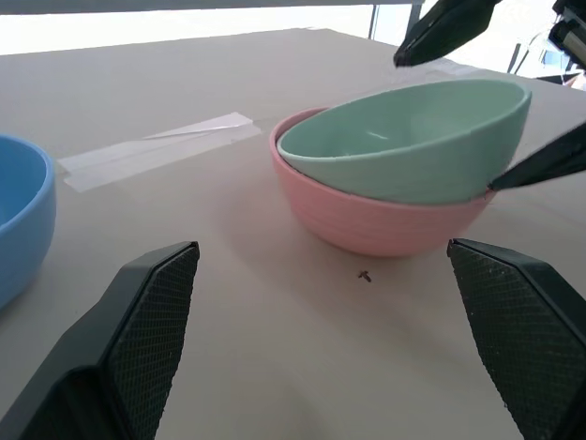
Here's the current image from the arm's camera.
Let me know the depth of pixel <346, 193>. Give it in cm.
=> The camera is 19.2 centimeters from pixel <346, 193>.
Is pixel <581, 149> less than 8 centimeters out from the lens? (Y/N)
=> N
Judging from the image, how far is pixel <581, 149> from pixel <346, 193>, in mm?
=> About 106 millimeters apart.
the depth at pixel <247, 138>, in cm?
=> About 38.5 centimeters from the camera.
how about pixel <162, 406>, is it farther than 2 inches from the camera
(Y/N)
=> Y
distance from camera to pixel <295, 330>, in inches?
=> It's about 7.6 inches away.
